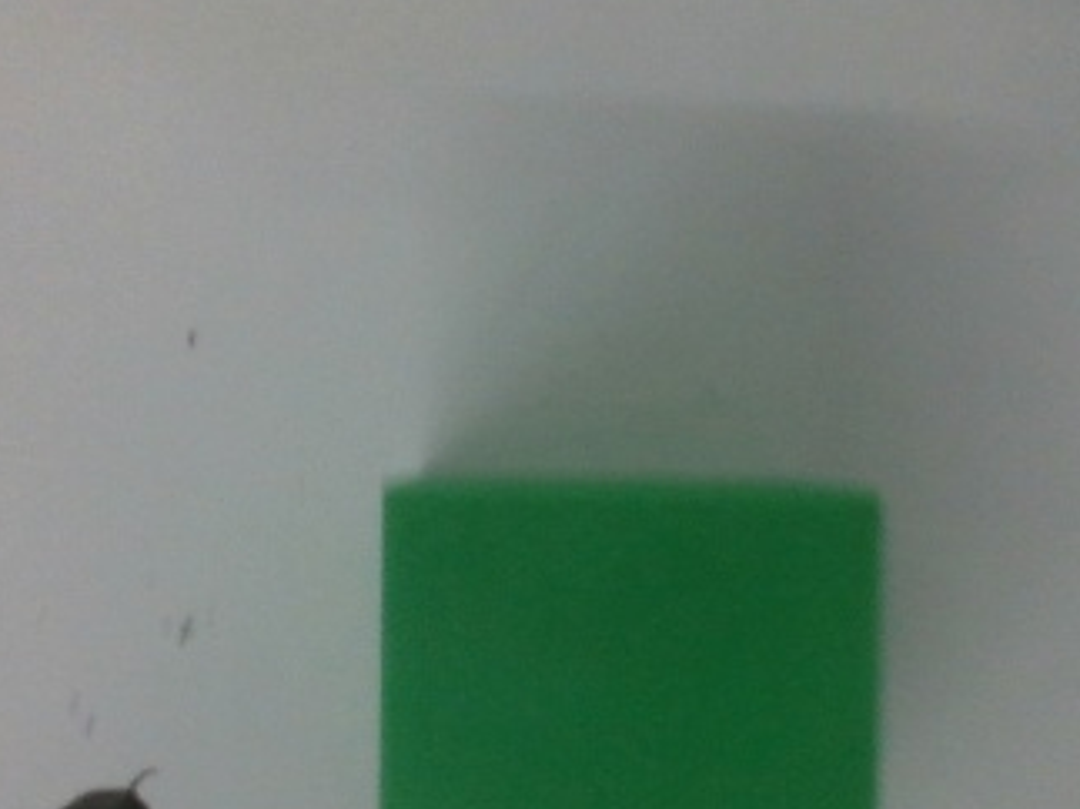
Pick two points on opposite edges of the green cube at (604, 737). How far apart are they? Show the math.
True size ≈ 5.1 cm
Edge pixels: (381, 735), (872, 741)
Apparent size = √((872 − 381)² + (741 − 735)²) = 491 px
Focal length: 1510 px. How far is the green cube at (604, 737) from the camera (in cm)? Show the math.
Depth = focal length × true size / apparent size = 1510 × 5.1 / 491 = 15.7 cm
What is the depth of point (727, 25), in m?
0.198
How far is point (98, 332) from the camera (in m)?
0.196
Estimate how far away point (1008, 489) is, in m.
0.201
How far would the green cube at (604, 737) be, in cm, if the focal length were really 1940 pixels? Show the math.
Depth = focal length × true size / apparent size = 1940 × 5.1 / 491 = 20.2 cm
